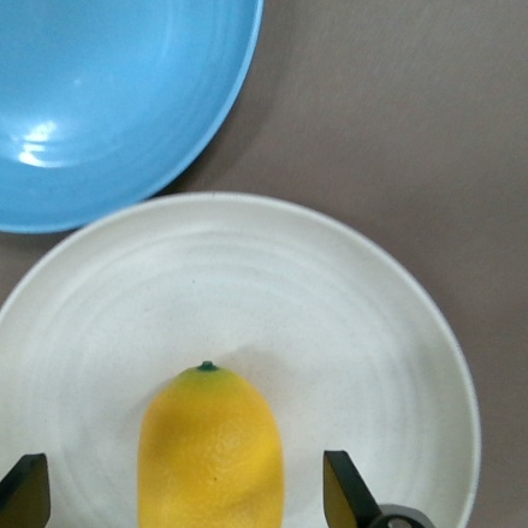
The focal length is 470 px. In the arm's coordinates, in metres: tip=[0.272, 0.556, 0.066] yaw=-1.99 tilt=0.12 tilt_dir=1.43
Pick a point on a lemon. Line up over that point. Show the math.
Lemon: pixel (209, 480)
Spot straight below the gripper: (189, 451)
Error right in the picture ~ 0.008 m
Error up in the picture ~ -0.010 m
Picture right, in the arm's axes = (cos(yaw), sin(yaw)) = (cos(-1.99), sin(-1.99)) = (-0.407, -0.913)
Picture up, in the arm's axes = (-sin(yaw), cos(yaw)) = (0.913, -0.407)
Move = error right * picture right + error up * picture up = 0.008 * (-0.407, -0.913) + (-0.010) * (0.913, -0.407) = (-0.012, -0.003) m
Target = tip + move = (0.272, 0.556) + (-0.012, -0.003) = (0.260, 0.553) m
Length of the move = sqrt((-0.012)**2 + (-0.003)**2) = 0.012 m
Already lined up (within 0.02 m)? 0.012 < 0.02, so yes
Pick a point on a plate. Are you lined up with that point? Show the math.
Plate: pixel (250, 283)
Spot straight below the gripper: (189, 451)
Error right in the picture ~ 0.021 m
Error up in the picture ~ 0.055 m
Picture right, in the arm's axes = (cos(yaw), sin(yaw)) = (cos(-1.99), sin(-1.99)) = (-0.407, -0.913)
Picture up, in the arm's axes = (-sin(yaw), cos(yaw)) = (0.913, -0.407)
Move = error right * picture right + error up * picture up = 0.021 * (-0.407, -0.913) + 0.055 * (0.913, -0.407) = (0.042, -0.042) m
Target = tip + move = (0.272, 0.556) + (0.042, -0.042) = (0.314, 0.514) m
Length of the move = sqrt(0.042**2 + (-0.042)**2) = 0.059 m
Lined up (within 0.02 m)? 0.059 >= 0.02, so no
